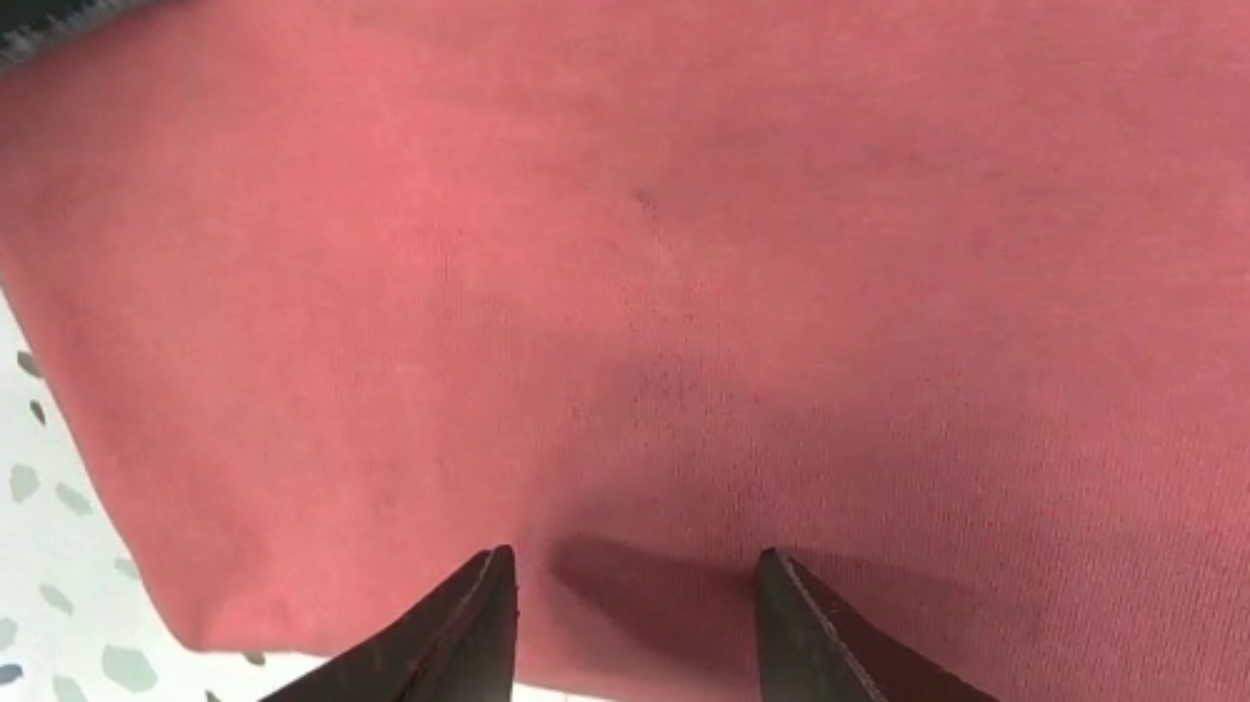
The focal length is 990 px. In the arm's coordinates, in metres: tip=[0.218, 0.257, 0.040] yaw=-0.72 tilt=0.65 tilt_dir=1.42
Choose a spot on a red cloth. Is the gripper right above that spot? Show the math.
Red cloth: at (926, 216)
Going straight down, the gripper lands at: (669, 538)
Error right in the image ≈ 0.036 m
Error up in the image ≈ 0.054 m
Image right, in the arm's axes = (cos(yaw), sin(yaw)) = (cos(-0.72), sin(-0.72)) = (0.752, -0.659)
Image up, in the arm's axes = (-sin(yaw), cos(yaw)) = (0.659, 0.752)
Move = error right · image right + error up · image up = 0.036 · (0.752, -0.659) + 0.054 · (0.659, 0.752) = (0.063, 0.017) m
Goal = tip + move = (0.218, 0.257) + (0.063, 0.017) = (0.281, 0.274) m
Length of the move = √(0.063² + 0.017²) = 0.065 m
Lined up (within 0.02 m)? 0.065 ≥ 0.02, so no
